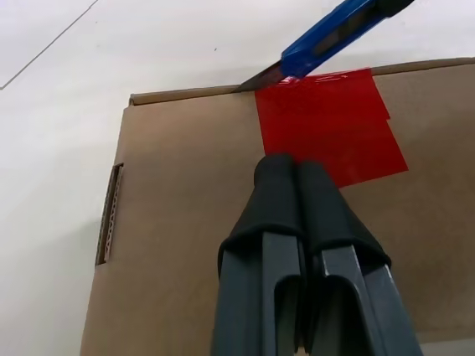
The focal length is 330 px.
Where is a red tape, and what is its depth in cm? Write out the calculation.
Pixel: (331, 126)
Endpoints: (264, 146), (389, 115)
Apparent size = √((389 − 264)² + (146 − 115)²) = 129 px
Physical size ≈ 4.9 cm
Distance from the camera = focal length × physical size ÷ apparent size = 330 × 4.9 ÷ 129 = 12.5 cm
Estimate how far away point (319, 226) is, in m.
0.07
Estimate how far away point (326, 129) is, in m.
0.12
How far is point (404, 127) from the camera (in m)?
0.12
